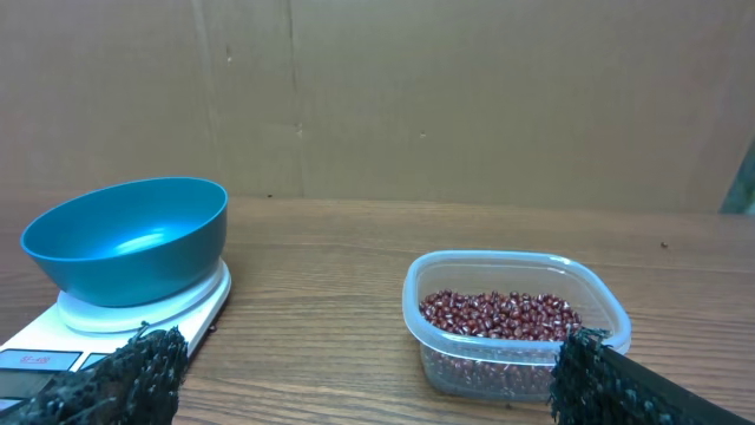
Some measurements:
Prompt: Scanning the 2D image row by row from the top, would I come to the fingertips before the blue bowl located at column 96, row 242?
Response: No.

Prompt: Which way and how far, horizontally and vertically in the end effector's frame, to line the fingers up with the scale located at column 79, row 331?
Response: It's 25.0 cm left and 15.5 cm down in the gripper's frame.

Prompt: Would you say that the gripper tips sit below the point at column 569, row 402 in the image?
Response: No.

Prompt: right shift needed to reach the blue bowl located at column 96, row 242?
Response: No

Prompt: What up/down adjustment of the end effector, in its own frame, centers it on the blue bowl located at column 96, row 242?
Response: Move 12.2 cm down.

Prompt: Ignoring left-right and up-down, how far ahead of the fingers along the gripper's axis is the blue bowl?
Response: Close to 26.9 cm.

